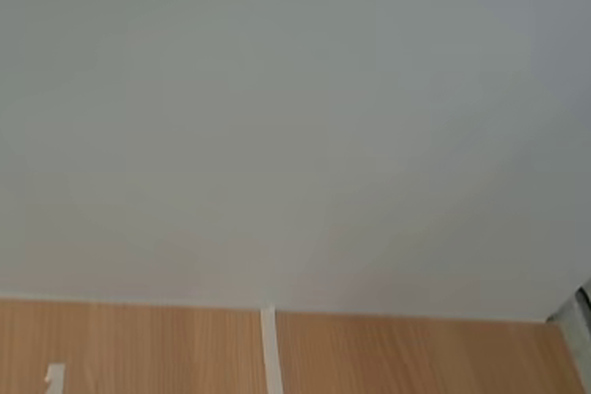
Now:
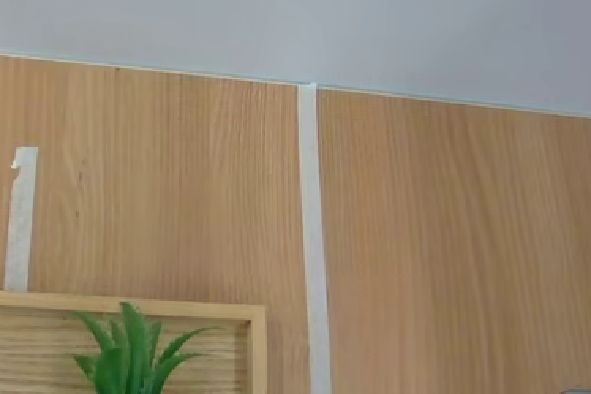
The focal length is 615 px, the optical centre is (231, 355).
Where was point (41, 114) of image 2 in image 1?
[68, 340]
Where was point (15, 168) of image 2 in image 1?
[47, 381]
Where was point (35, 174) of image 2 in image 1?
[63, 385]
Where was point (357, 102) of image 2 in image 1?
[306, 319]
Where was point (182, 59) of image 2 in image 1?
[173, 296]
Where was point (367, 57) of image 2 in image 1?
[309, 289]
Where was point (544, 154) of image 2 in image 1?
[455, 349]
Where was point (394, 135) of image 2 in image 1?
[336, 342]
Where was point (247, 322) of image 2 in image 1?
out of view
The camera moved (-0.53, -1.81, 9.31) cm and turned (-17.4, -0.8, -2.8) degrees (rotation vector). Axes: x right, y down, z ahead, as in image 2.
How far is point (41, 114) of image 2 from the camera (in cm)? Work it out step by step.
In image 1: (68, 340)
Lens distortion: small
Without the rotation = (68, 340) rotated by (17.4, 0.8, 2.8) degrees = (74, 138)
Disparity in x = 74 - 41 = 33 px
Pixels from centre = 74 - 231 = -157 px
Depth = (focal length * move right - pixels from centre * move ahead) / disparity = (615 * (-0.53) - (-157) * 9.31) / 33 = (-325.95 - (-1461.67)) / 33 = 1135.72 / 33 = 34.4 cm
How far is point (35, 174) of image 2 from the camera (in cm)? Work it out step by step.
In image 1: (63, 385)
Lens distortion: small
Without the rotation = (63, 385) rotated by (17.4, 0.8, 2.8) degrees = (70, 187)
Disparity in x = 70 - 35 = 35 px
Pixels from centre = 70 - 231 = -161 px
Depth = (focal length * move right - pixels from centre * move ahead) / disparity = (615 * (-0.53) - (-161) * 9.31) / 35 = (-325.95 - (-1498.91)) / 35 = 1172.96 / 35 = 33.5 cm
